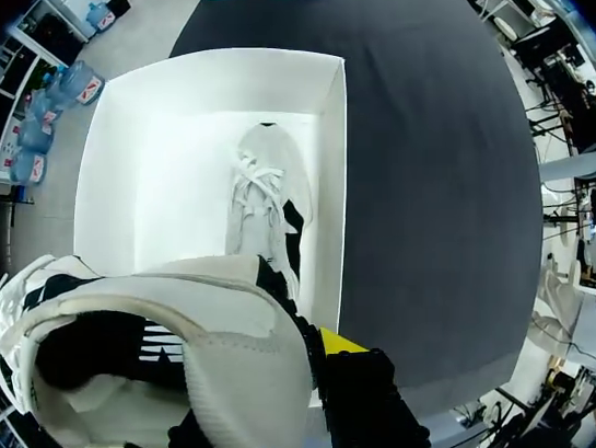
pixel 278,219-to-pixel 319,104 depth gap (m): 0.065
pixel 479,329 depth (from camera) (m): 0.352
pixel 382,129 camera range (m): 0.349
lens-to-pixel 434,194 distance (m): 0.352
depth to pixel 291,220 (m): 0.271
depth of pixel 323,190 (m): 0.305
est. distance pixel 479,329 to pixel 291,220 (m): 0.475
